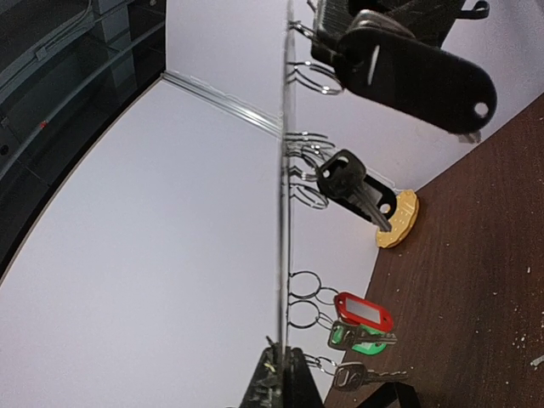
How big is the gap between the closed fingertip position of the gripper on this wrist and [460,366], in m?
0.416

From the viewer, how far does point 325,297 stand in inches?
29.95

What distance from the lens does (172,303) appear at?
25.73 inches

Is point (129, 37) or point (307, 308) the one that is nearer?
point (307, 308)

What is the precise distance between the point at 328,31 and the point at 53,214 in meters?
0.860

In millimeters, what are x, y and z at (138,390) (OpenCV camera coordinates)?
(-345, 433, 544)

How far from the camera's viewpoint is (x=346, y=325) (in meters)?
0.167

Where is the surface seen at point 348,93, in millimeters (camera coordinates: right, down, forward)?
(180, -314, 701)

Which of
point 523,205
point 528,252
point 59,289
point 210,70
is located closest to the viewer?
point 528,252

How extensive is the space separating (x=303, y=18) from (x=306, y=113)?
0.319 m

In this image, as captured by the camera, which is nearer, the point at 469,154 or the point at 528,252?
the point at 528,252

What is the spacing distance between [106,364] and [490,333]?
79.5 cm

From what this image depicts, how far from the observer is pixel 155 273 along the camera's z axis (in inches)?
26.33

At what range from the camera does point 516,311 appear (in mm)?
294

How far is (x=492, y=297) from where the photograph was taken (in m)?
0.352

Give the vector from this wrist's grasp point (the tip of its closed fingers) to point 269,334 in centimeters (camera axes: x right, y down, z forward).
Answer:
(-2.9, 26.1, 59.5)

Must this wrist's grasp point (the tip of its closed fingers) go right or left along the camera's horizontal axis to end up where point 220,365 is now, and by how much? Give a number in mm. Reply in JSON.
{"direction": "left", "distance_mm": 147}

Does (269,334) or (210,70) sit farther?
(210,70)

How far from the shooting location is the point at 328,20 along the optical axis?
0.076 m

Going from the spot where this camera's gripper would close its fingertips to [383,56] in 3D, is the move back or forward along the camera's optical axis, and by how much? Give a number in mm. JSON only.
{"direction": "back", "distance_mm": 23}

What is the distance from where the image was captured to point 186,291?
26.56 inches

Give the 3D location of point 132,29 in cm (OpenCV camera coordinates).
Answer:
(-146.8, -181.3, 218.0)

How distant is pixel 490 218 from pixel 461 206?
4.52 inches

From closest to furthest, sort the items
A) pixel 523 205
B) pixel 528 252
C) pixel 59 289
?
pixel 528 252 → pixel 523 205 → pixel 59 289

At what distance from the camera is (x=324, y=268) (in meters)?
0.796

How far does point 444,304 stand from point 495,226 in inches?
6.87

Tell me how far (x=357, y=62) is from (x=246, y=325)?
0.700 meters
